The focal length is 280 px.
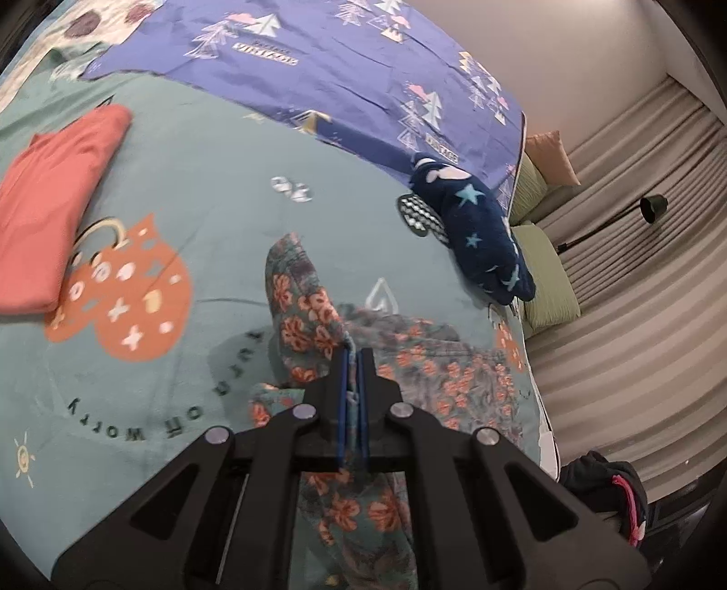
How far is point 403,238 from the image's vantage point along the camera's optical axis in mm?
380

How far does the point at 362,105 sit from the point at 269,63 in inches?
10.17

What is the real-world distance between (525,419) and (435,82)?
1.034 m

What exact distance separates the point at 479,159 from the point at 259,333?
107.4 centimetres

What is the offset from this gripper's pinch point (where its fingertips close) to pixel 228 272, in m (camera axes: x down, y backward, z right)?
(-0.046, -0.079, -0.098)

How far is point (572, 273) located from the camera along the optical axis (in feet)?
3.729

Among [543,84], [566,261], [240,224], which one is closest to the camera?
[240,224]

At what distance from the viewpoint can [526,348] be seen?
4.278 ft

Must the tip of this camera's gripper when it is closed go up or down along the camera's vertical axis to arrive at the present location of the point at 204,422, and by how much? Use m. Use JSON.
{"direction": "down", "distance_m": 0.052}

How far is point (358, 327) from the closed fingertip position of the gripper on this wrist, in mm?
110

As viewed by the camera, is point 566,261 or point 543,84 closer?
point 543,84

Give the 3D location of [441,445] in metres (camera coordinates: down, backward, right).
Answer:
(0.041, -0.062, 0.023)

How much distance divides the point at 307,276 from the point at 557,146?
1.514 m

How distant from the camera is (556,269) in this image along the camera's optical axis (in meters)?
1.079

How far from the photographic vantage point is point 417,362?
273 mm

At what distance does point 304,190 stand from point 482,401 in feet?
1.111

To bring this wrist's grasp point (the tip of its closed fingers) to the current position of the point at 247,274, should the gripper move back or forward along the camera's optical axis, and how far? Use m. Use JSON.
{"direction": "forward", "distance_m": 0.085}

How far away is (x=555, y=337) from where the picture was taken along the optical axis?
1.171 metres

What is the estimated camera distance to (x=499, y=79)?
0.915 metres

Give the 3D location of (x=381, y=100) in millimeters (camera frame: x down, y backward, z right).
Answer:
(-509, -641, 83)

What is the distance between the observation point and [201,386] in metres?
0.158

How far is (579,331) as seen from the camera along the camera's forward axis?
1.063 metres

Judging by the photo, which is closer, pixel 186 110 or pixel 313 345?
pixel 313 345

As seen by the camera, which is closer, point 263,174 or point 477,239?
point 263,174

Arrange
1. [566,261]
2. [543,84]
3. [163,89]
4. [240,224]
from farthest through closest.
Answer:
[566,261] → [543,84] → [163,89] → [240,224]

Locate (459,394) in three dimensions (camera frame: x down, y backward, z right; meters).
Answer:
(0.124, -0.290, 0.125)
